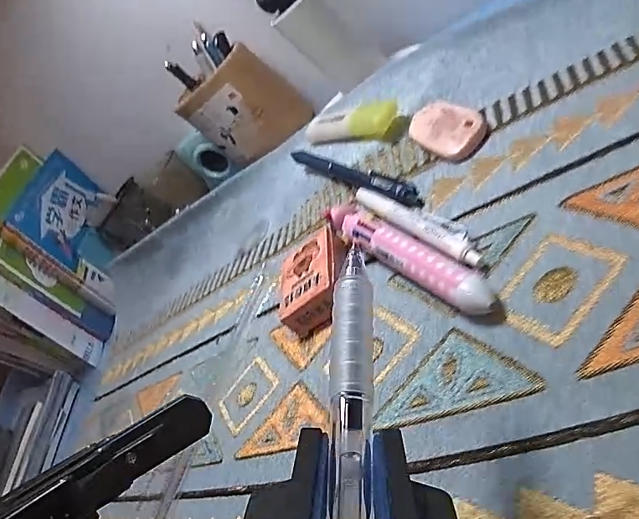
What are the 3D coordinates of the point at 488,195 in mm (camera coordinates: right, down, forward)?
(85, -34, 250)

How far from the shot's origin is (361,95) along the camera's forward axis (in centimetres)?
39.4

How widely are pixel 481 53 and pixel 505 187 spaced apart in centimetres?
14.2

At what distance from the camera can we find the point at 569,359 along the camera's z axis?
16.5cm

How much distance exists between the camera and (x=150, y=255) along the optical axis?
0.555 metres

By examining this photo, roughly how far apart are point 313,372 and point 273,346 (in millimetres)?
53

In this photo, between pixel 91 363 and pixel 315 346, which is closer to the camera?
pixel 315 346

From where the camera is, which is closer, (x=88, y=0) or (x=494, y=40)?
(x=494, y=40)

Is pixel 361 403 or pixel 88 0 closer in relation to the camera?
pixel 361 403

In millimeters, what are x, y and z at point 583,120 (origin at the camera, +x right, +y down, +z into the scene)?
(130, -73, 228)

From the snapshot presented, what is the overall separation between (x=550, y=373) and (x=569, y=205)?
0.080 meters

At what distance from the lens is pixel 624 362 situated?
0.482 ft

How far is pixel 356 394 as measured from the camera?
131mm

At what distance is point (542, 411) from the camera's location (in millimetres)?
160

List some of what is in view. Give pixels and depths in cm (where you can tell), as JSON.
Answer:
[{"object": "orange box", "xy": [310, 277], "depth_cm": 29.3}, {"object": "dark pen", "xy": [356, 177], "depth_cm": 32.9}, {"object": "clear gel pen", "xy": [350, 377]}]

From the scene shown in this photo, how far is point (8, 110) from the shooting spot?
1.950 feet

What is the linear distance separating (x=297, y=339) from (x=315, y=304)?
0.032m

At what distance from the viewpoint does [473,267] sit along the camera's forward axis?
8.94 inches
